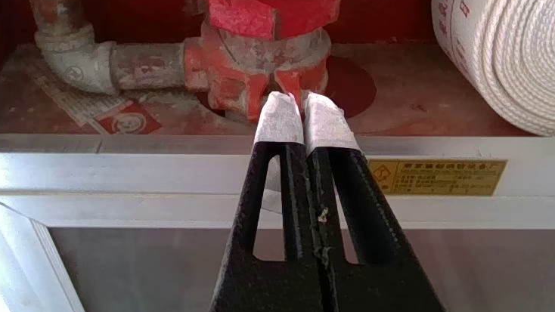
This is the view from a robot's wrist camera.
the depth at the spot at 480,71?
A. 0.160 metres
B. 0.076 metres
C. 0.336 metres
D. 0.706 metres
C.
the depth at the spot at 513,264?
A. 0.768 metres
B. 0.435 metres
B.
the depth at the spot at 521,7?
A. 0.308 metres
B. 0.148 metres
A.
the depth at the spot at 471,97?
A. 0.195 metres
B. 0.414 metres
B.
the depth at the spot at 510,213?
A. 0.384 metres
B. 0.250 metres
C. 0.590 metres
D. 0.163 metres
A.
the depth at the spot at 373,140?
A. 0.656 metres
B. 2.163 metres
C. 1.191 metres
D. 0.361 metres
D.
